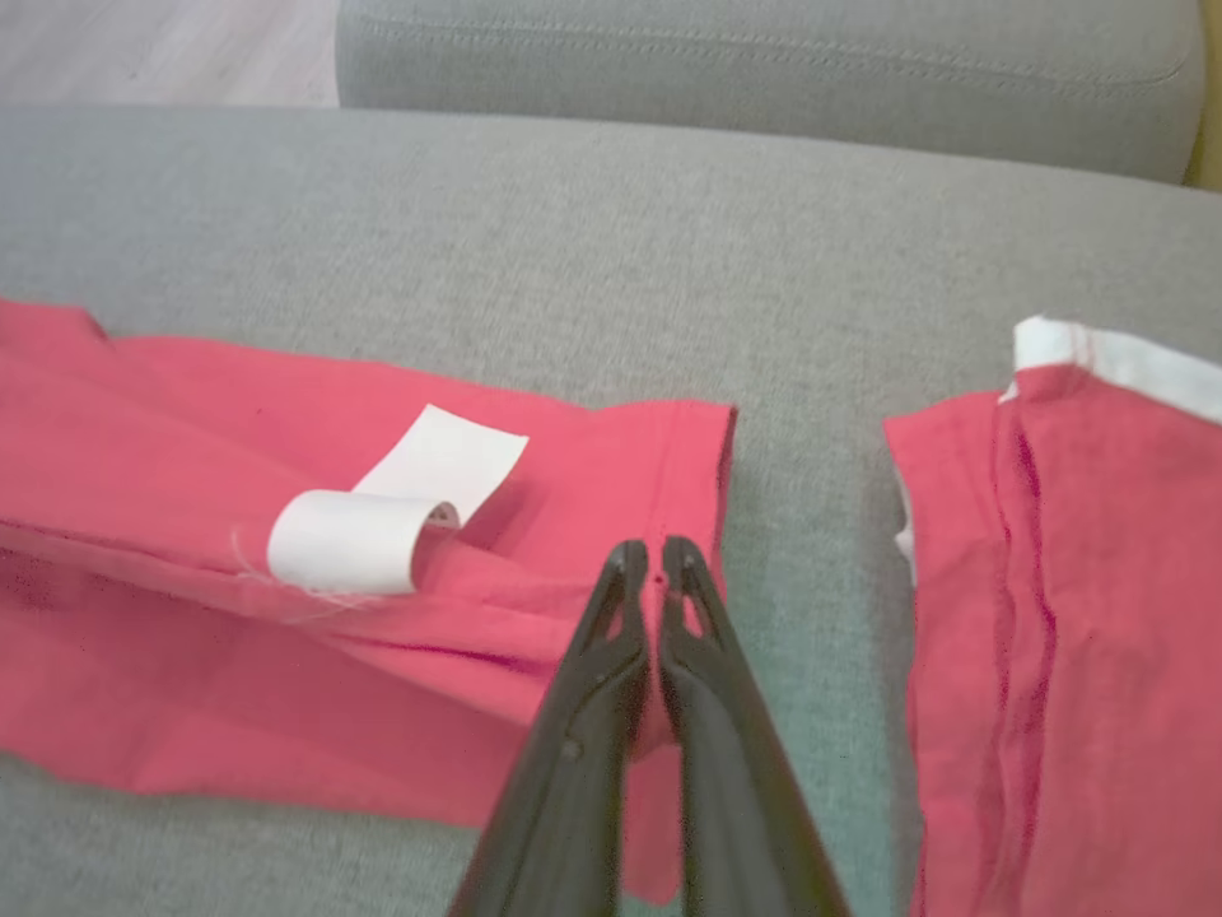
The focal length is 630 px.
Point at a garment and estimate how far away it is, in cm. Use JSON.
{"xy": [70, 462], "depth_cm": 14.1}
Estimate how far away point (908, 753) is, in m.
0.155
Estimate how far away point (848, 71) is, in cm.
33.9
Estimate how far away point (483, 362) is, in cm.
20.4
